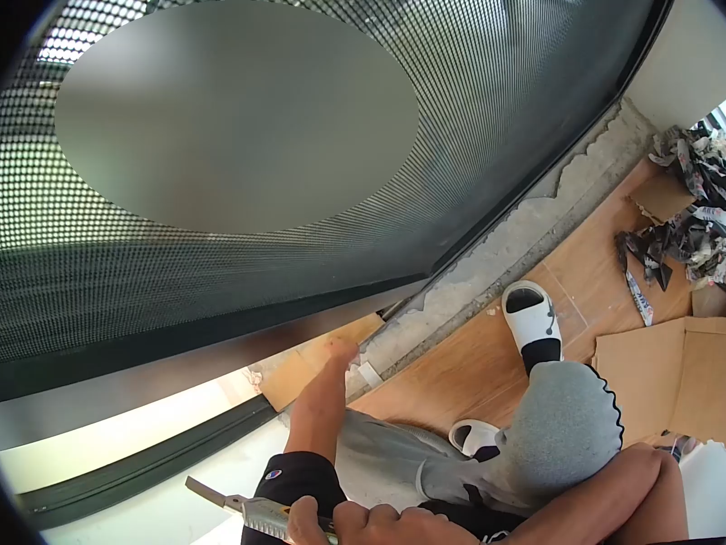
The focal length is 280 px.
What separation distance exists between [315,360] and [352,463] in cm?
40.5

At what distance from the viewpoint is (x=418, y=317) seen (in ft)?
2.383

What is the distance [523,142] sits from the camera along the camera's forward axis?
1.486 feet

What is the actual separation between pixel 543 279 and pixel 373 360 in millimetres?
524

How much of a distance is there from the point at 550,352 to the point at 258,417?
0.956 m

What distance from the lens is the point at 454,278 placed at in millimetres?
680

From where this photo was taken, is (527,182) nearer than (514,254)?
Yes

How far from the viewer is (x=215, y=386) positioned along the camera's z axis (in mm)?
1131

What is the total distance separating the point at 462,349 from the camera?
2.074ft

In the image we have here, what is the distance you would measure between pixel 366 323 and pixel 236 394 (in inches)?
34.06

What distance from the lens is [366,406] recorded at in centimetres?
78.8

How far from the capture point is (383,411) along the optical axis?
757mm

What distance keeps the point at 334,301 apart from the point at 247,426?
83.5 centimetres

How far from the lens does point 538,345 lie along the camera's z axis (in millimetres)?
496

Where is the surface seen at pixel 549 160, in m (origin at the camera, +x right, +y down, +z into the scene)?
(0.409, -0.256, 0.484)

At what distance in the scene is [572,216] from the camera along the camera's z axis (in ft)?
1.709

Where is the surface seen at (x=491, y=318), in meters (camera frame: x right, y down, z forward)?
(0.299, 0.107, 0.596)

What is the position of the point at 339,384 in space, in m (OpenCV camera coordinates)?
(-0.049, 0.217, 0.511)

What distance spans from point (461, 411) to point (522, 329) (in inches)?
11.47
